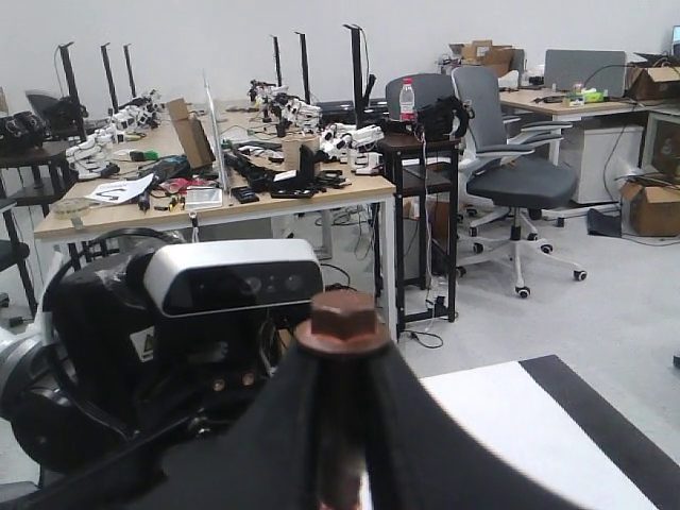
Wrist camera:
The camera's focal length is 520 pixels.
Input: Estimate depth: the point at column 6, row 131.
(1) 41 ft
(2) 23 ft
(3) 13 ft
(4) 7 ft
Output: (4)
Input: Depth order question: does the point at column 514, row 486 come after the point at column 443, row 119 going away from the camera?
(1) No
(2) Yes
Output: (1)
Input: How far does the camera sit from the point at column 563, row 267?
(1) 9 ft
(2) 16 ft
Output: (1)
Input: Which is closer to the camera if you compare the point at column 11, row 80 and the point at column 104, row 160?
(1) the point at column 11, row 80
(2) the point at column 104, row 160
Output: (2)
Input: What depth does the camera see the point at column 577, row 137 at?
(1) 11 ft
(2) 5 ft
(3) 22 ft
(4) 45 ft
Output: (1)
